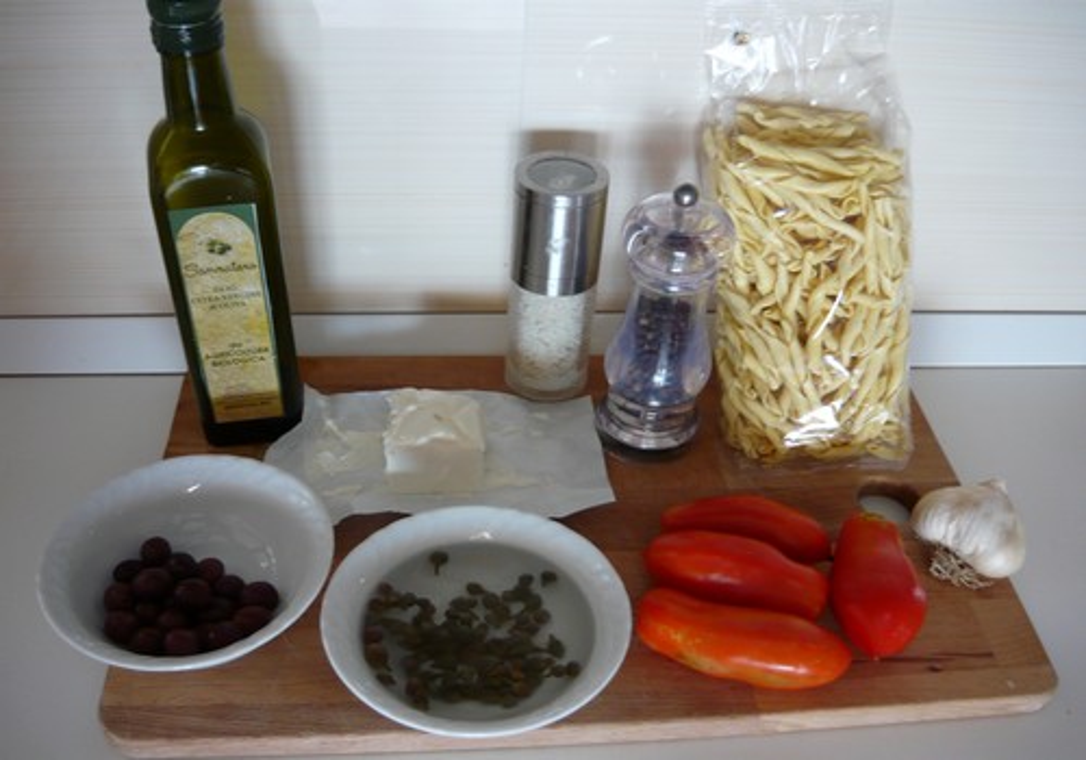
[INFO] the stainless steel salt shaker near x=554, y=272 z distance from camera: 75.7 cm.
[INFO] the parchment paper near x=513, y=457 depth value: 77.8 cm.
[INFO] distance camera to the dried pasta near x=813, y=283: 73.5 cm.
[INFO] the spot at x=181, y=470 distance from lens: 72.9 cm.
[INFO] dist the white ceramic bowl near x=496, y=570 to the red tomato near x=739, y=641: 12.3 cm.
[INFO] distance camera to the red tomato near x=739, y=641: 67.2 cm.
[INFO] range the parchment paper near x=513, y=457 to the stainless steel salt shaker near x=554, y=272: 10.1 cm.
[INFO] the glass pepper mill near x=663, y=322 depth value: 75.4 cm.
